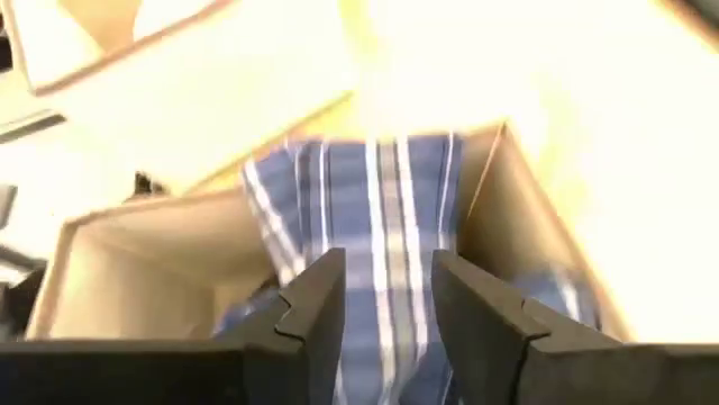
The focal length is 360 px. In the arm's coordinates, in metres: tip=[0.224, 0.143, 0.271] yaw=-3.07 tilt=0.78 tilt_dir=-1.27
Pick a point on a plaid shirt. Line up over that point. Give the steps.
Plaid shirt: pixel (361, 197)
Going straight down, the gripper lands at: (421, 307)
Offset right in the picture ≈ -0.032 m
Offset up in the picture ≈ 0.065 m
Picture right, in the arm's axes = (cos(yaw), sin(yaw)) = (cos(-3.07), sin(-3.07)) = (-0.997, -0.072)
Picture up, in the arm's axes = (-sin(yaw), cos(yaw)) = (0.072, -0.997)
Move = offset right · picture right + offset up · picture up = -0.032 · (-0.997, -0.072) + 0.065 · (0.072, -0.997) = (0.037, -0.063) m
Target = tip + move = (0.224, 0.143) + (0.037, -0.063) = (0.261, 0.080) m
Length of the move = √(0.037² + (-0.063)²) = 0.073 m
Lined up already (within 0.02 m)? 0.073 ≥ 0.02, so no
